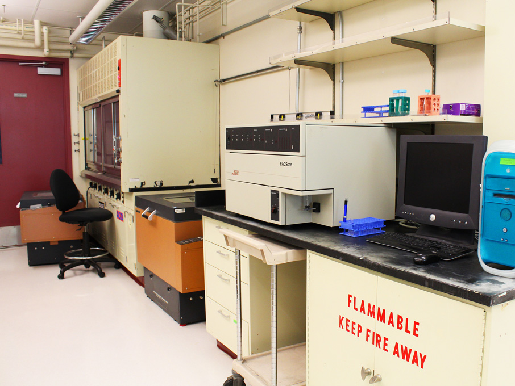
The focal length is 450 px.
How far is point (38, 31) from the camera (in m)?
5.035
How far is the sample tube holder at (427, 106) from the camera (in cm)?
186.9
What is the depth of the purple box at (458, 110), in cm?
180.2
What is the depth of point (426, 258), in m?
1.429
